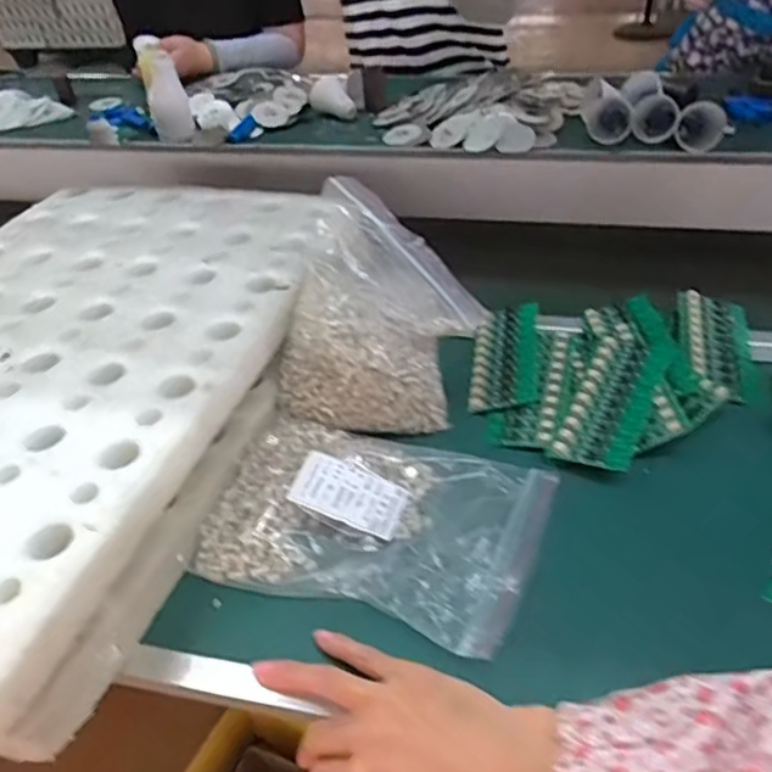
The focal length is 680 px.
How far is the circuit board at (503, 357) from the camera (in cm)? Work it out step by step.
Opposite edges: (502, 309), (502, 410)
Physical span ≈ 9.3 cm
Apparent span = 410 − 309 = 101 px
Depth = focal length × physical span / apparent span = 680 × 9.3 / 101 = 62.6 cm
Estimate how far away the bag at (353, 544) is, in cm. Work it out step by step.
Opposite edges: (227, 486), (530, 576)
Physical span ≈ 23.0 cm
Apparent span = √((530 − 227)² + (576 − 486)²) = 316 px
Depth = focal length × physical span / apparent span = 680 × 23.0 / 316 = 49.5 cm
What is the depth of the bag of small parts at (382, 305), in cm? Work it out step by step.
Opposite edges: (356, 180), (299, 417)
Physical span ≈ 19.7 cm
Apparent span = √((356 − 299)² + (417 − 180)²) = 244 px
Depth = focal length × physical span / apparent span = 680 × 19.7 / 244 = 54.9 cm
